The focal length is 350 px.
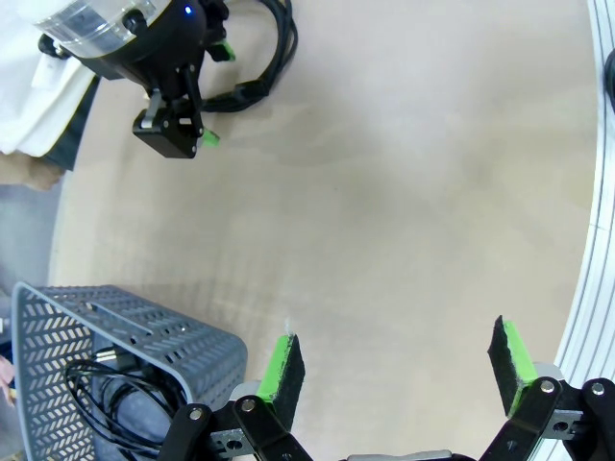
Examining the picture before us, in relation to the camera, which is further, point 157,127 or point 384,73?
point 384,73

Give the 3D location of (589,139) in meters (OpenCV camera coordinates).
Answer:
(0.289, -0.099, 0.264)

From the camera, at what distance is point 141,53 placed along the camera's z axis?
16.8 cm

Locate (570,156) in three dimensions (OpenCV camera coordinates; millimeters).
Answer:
(259, -79, 269)

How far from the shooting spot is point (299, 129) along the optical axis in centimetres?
32.4

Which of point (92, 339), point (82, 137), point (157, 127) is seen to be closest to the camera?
point (157, 127)

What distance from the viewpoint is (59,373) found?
1.010 feet

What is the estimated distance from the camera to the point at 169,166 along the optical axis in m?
0.35

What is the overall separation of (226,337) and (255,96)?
236 millimetres

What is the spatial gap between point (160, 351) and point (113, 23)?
21.9 cm

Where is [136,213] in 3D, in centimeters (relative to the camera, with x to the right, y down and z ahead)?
(-19.3, -2.5, 36.0)

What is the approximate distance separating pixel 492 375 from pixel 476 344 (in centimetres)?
3.8

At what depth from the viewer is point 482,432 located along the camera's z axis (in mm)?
279

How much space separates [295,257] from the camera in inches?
12.67

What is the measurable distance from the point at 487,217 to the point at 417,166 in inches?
3.14

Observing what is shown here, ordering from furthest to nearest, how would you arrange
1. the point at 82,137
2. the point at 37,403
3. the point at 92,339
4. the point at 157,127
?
the point at 82,137, the point at 92,339, the point at 37,403, the point at 157,127

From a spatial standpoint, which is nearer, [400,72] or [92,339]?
[400,72]

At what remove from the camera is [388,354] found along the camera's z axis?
0.991 feet

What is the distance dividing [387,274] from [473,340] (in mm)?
104

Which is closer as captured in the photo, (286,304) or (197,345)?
(197,345)

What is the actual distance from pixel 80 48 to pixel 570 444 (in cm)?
28.3

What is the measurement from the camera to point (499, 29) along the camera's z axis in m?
0.28

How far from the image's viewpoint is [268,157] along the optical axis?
330 mm
